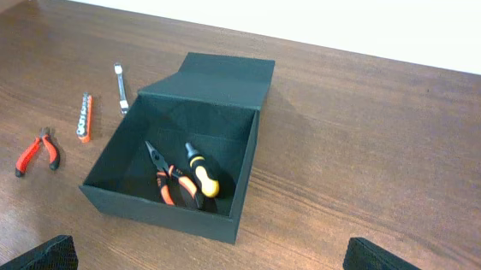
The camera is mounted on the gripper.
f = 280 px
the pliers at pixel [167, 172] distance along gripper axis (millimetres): 306
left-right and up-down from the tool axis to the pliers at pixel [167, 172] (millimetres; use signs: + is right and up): [-68, -140]
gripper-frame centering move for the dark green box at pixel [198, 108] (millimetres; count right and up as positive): [-21, -53]
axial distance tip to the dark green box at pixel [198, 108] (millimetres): 359
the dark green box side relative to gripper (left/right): left
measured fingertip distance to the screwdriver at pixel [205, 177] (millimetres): 310
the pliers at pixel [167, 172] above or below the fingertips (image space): above
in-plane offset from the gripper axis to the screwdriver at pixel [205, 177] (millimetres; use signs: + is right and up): [-8, -134]
